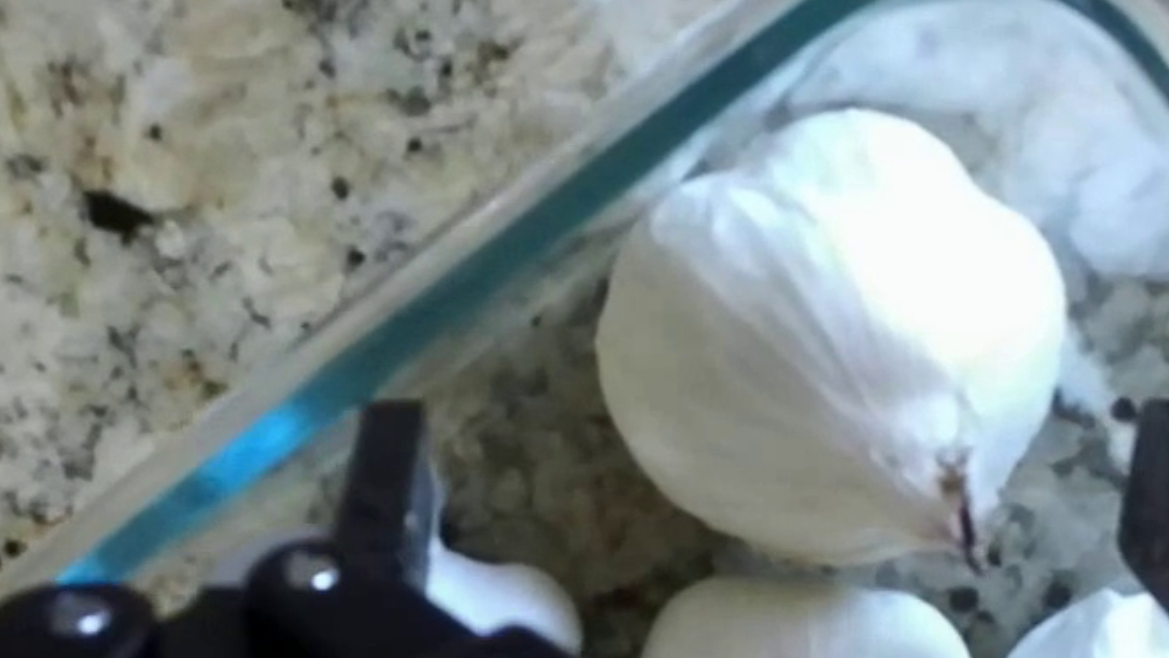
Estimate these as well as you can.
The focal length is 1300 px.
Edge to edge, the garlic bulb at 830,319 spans 0.06 m.
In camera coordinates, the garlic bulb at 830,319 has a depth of 0.15 m.
